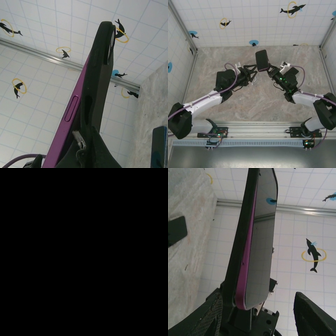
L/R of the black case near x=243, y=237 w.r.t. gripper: left
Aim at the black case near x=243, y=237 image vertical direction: up
